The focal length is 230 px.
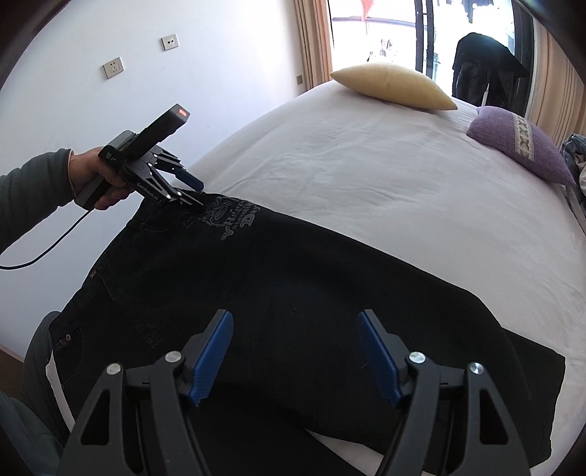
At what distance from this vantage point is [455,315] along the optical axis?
193 mm

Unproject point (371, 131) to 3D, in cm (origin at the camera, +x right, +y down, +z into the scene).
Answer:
(18.0, -27.9, 44.3)

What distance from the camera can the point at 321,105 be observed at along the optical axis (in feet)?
1.839

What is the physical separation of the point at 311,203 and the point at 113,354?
1.141ft

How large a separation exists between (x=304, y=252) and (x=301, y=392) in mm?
146

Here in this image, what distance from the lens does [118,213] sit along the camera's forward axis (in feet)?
2.664

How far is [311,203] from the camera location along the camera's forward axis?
0.314m

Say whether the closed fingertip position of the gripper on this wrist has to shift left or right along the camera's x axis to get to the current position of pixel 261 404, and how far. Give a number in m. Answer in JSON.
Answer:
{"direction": "left", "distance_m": 0.028}

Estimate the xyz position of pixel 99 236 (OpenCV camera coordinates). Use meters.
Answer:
(-0.882, -0.078, 0.750)

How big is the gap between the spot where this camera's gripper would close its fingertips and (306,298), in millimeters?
91

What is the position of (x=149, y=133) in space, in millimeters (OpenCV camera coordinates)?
(-181, -152, 213)

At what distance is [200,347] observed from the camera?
0.076 meters

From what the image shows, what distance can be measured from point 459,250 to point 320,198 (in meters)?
0.213

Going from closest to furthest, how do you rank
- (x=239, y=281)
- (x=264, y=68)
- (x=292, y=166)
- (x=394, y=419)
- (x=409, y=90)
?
(x=394, y=419), (x=239, y=281), (x=292, y=166), (x=409, y=90), (x=264, y=68)

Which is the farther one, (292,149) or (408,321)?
(292,149)

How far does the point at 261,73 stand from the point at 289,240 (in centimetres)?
156.3

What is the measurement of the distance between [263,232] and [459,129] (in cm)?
69.7

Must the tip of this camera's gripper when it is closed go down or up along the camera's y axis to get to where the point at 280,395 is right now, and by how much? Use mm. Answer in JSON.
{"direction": "down", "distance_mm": 84}

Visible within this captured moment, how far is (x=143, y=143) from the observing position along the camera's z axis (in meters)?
0.219

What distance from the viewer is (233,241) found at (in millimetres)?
270

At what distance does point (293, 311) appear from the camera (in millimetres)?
211

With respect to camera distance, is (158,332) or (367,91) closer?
(158,332)

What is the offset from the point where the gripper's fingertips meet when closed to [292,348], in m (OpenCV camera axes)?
(-0.002, 0.048, 0.059)

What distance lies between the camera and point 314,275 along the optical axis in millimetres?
235

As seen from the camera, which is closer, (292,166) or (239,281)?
(239,281)

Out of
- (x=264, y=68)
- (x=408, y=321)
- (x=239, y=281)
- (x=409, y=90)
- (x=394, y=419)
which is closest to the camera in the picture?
(x=394, y=419)

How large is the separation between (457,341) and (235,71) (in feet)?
5.140
